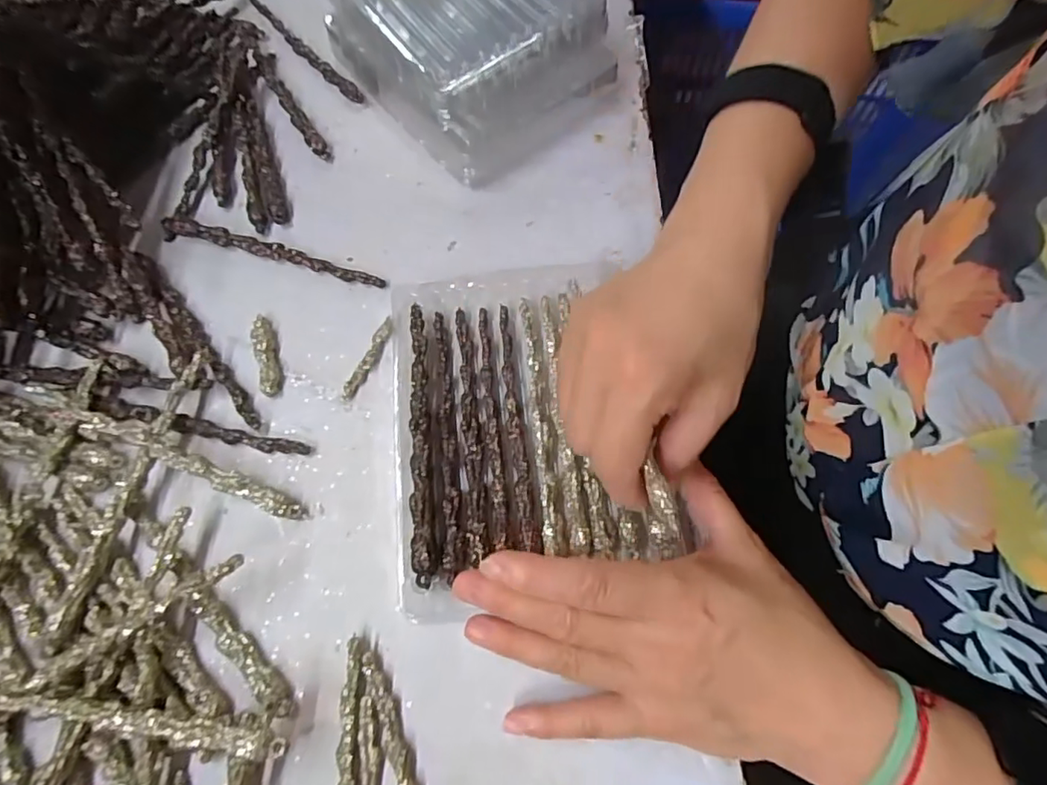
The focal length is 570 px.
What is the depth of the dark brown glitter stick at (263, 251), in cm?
36.5
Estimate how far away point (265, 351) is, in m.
0.332
